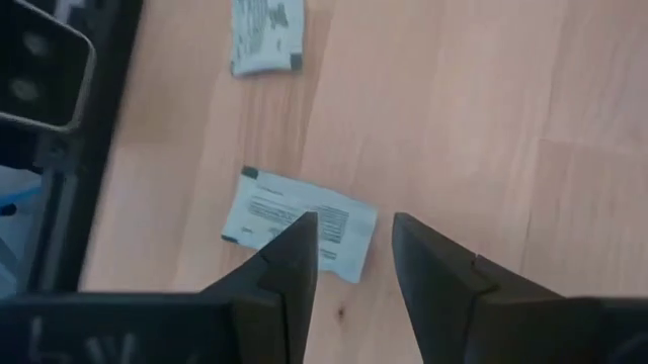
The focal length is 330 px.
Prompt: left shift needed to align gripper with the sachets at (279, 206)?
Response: Yes.

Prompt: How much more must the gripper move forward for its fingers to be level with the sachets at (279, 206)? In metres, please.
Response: Roughly 0.03 m.

